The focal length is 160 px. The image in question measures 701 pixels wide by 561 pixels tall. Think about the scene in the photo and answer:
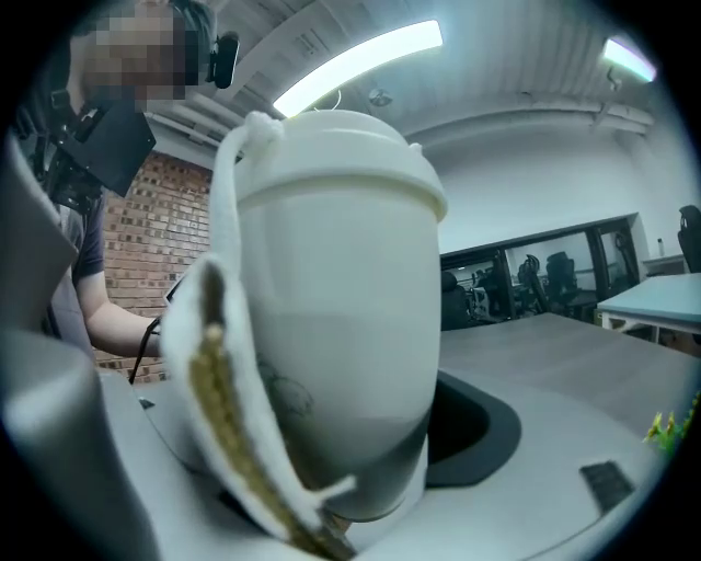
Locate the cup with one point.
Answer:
(329, 296)

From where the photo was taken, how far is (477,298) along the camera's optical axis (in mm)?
1700

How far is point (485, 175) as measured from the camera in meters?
1.392

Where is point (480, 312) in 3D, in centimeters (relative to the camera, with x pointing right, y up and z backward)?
(156.1, -40.8, -166.6)

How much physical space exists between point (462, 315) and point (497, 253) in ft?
3.116

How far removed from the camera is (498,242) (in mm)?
1345

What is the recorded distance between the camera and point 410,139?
4.330 feet

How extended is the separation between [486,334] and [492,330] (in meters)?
0.071

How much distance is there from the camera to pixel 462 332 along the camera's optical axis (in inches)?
32.09

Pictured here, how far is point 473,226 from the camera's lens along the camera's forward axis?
1.481m

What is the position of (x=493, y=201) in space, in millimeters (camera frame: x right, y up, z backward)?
(1560, 851, -1367)

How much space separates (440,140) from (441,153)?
55.2 cm

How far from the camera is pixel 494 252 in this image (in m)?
1.550

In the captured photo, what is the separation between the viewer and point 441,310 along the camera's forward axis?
1.372m
